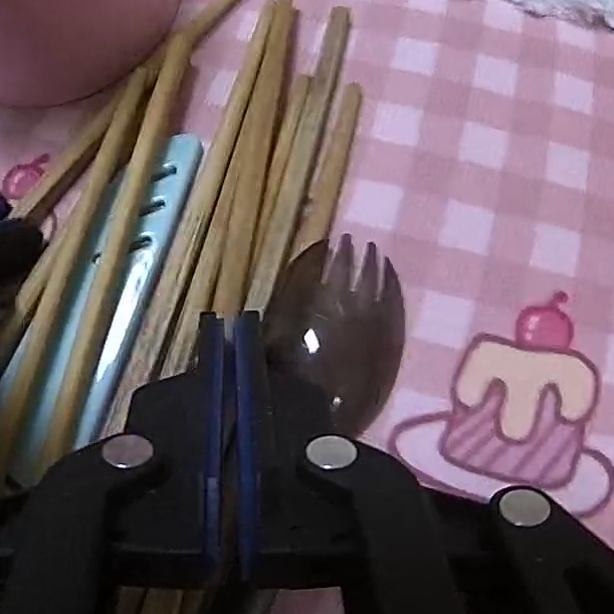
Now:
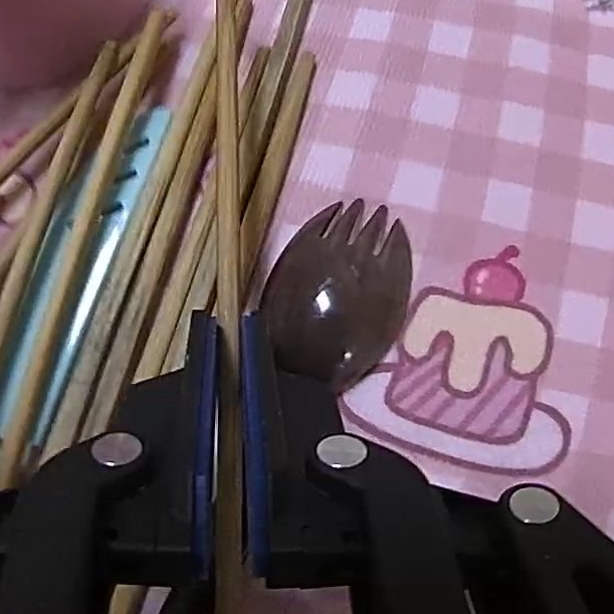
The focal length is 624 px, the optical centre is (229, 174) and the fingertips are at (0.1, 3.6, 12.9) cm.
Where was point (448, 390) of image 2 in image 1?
[501, 438]
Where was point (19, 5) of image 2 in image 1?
[39, 13]
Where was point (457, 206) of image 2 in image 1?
[507, 250]
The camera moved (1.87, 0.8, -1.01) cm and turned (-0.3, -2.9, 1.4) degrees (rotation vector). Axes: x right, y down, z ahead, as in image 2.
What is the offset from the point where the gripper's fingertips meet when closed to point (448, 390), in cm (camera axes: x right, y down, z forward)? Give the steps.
Match in image 1: (501, 438)
Lens distortion: too large to triangulate
Estimated depth ≈ 12.7 cm
Right of the camera ≈ 4.9 cm
Down from the camera ≈ 4.8 cm
Offset = (right, down, depth) - fingertips = (4.9, 4.8, 12.7) - (0.1, 3.6, 12.9) = (4.8, 1.2, -0.2) cm
Between the fingers? maybe
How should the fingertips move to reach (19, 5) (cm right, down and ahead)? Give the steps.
Match in image 1: (39, 13)
Lens distortion: too large to triangulate
Estimated depth ≈ 16.9 cm
Right of the camera ≈ -6.1 cm
Down from the camera ≈ -4.9 cm
Offset = (right, down, depth) - fingertips = (-6.1, -4.9, 16.9) - (0.1, 3.6, 12.9) = (-6.2, -8.5, 4.0) cm
Between the fingers? no
